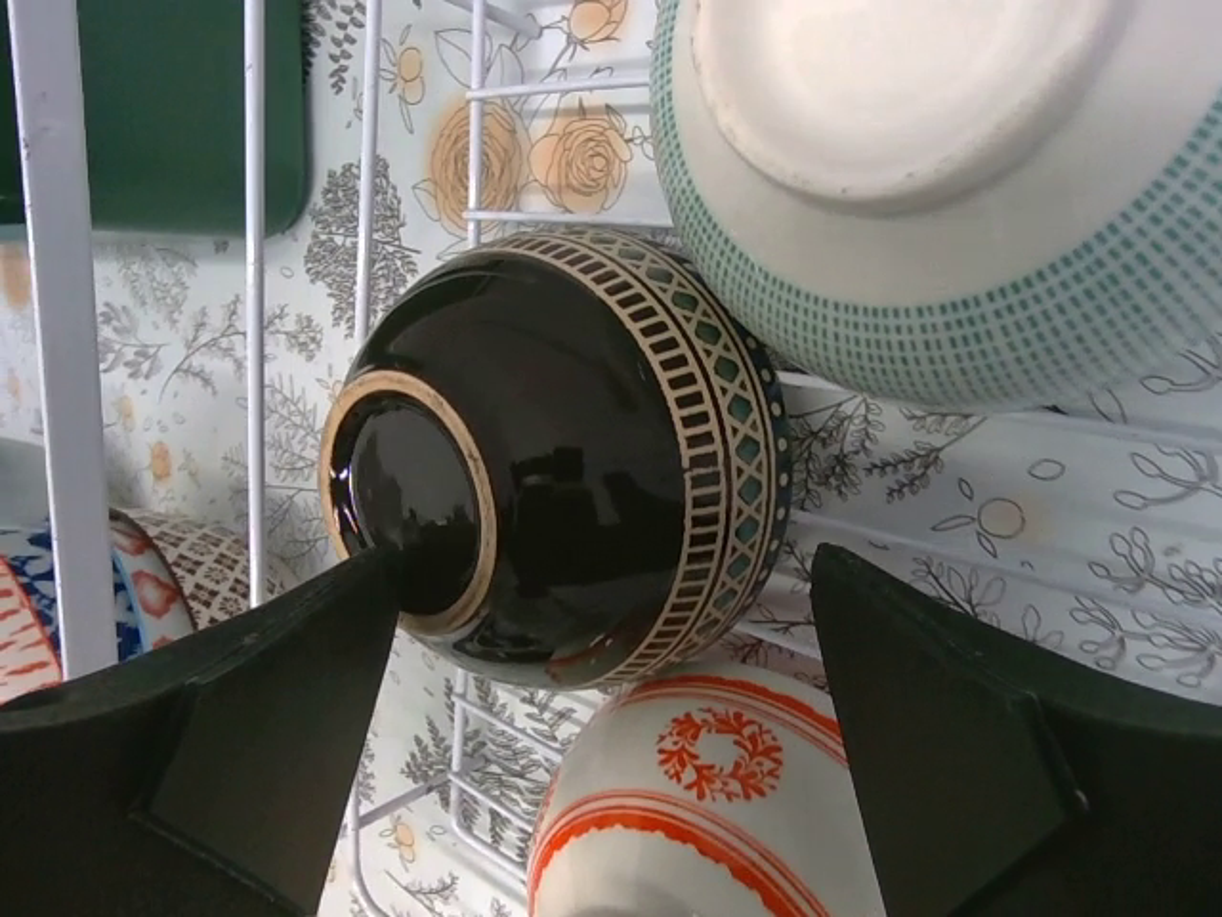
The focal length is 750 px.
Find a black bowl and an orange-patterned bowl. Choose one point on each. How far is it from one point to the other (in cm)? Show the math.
Black bowl: pixel (558, 421), depth ≈ 13.1 cm
Orange-patterned bowl: pixel (701, 797), depth ≈ 14.6 cm
Offset in the image plane ≈ 7.8 cm
Depth offset = 14.6 - 13.1 = 1.5 cm
Straight-line distance = sqrt(offset in the image plane^2 + depth offset^2) = sqrt(7.8^2 + 1.5^2) = 7.9 cm
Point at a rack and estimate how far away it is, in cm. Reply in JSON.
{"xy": [58, 71], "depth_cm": 13.6}
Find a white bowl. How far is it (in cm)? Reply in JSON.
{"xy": [951, 201], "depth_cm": 9.1}
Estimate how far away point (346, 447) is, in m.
0.149
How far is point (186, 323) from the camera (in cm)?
33.0
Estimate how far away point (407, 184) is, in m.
0.244
